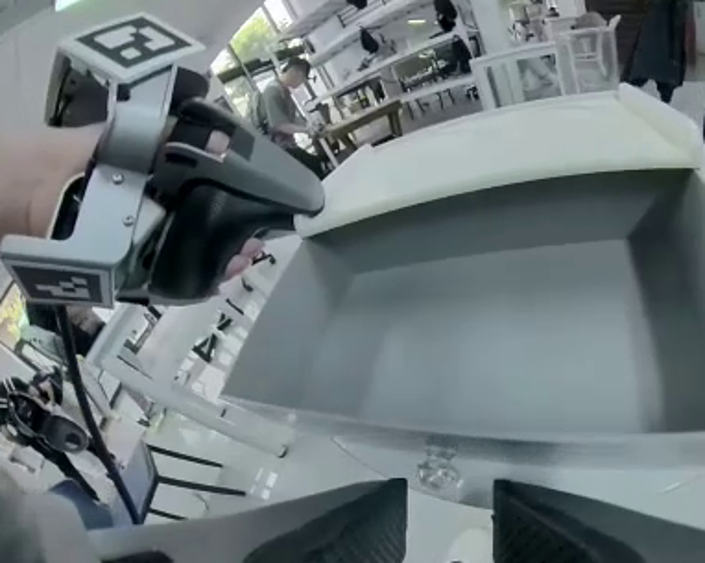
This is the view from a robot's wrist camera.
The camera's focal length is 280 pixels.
The surface at column 327, row 161 to the surface at column 325, row 155, how far? about 7.6 cm
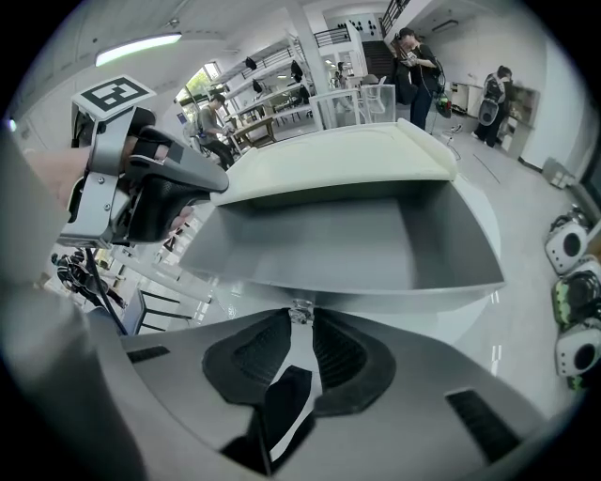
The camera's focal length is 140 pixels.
The surface at column 235, row 153 to the drawer knob at column 299, row 311, how far? about 398.3 cm
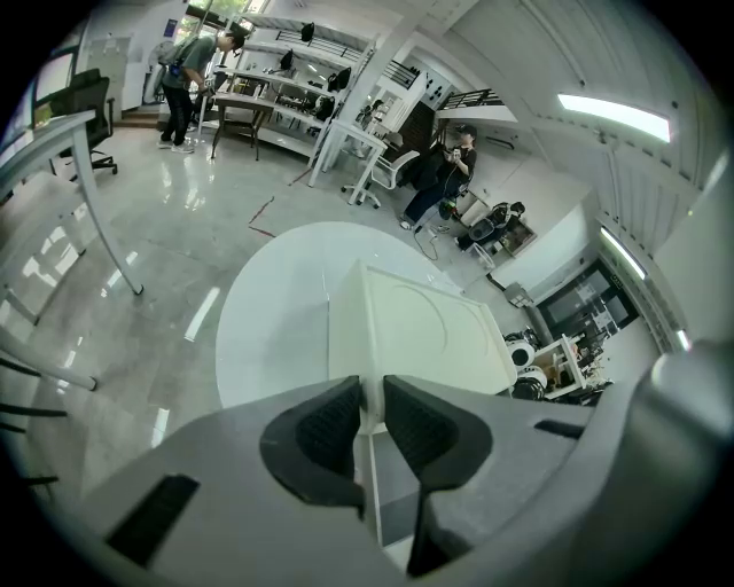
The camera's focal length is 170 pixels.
The surface at column 515, row 359 to the box at column 401, row 327, how far? about 190.7 cm
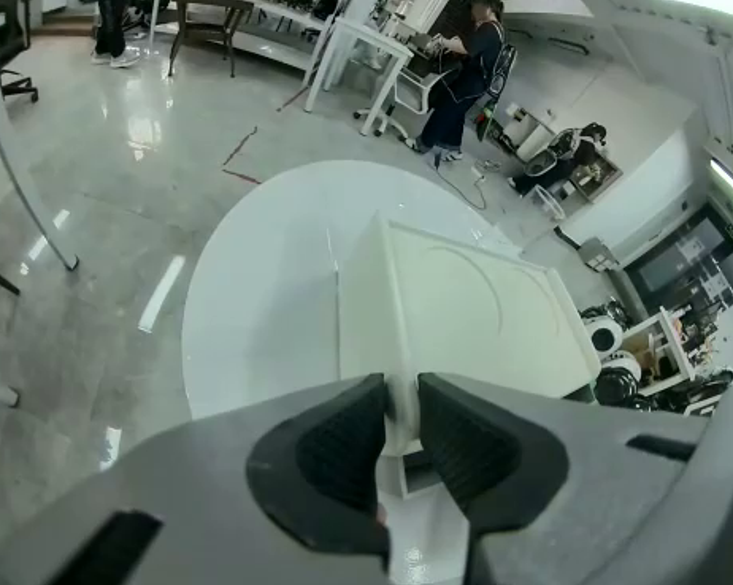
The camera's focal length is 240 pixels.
The surface at column 457, row 167 to the surface at column 213, row 194, how far? about 231.6 cm
